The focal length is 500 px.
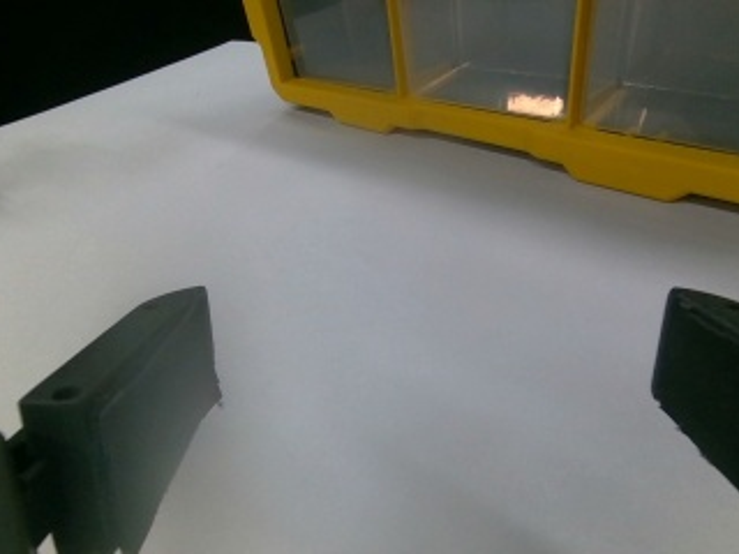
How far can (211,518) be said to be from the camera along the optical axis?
0.514 ft

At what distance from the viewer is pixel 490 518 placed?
14.2cm

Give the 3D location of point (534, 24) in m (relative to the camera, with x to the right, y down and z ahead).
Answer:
(0.086, -0.131, 0.256)

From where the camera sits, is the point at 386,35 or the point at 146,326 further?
the point at 386,35

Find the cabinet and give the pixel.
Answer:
(594, 95)

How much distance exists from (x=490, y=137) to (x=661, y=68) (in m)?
0.099

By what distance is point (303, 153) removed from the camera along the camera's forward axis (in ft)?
1.174

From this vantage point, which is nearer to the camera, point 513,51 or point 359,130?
point 513,51

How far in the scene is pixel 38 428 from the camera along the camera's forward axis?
0.201 ft

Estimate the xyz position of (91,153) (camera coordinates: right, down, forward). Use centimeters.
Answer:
(-23.1, -10.3, 42.2)

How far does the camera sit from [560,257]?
0.741 ft

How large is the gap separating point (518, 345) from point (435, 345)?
0.032 metres

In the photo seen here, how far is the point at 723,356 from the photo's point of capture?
76 mm

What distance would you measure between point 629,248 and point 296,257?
159 millimetres

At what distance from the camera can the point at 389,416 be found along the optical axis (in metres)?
0.174

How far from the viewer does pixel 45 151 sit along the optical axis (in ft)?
1.447

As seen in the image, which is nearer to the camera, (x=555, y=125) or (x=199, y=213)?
(x=555, y=125)

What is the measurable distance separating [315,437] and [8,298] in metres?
0.203
